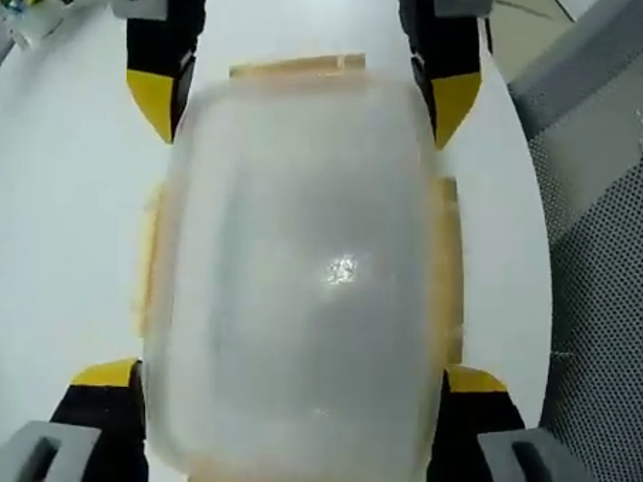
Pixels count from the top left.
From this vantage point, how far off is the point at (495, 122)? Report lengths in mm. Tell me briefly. Close to 180 mm.
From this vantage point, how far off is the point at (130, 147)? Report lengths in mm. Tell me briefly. Close to 210 mm.
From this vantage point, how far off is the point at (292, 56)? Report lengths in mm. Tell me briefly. Close to 212 mm.
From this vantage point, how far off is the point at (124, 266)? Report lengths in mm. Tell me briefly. Close to 185 mm.
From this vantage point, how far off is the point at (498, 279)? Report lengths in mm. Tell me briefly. Close to 157 mm.
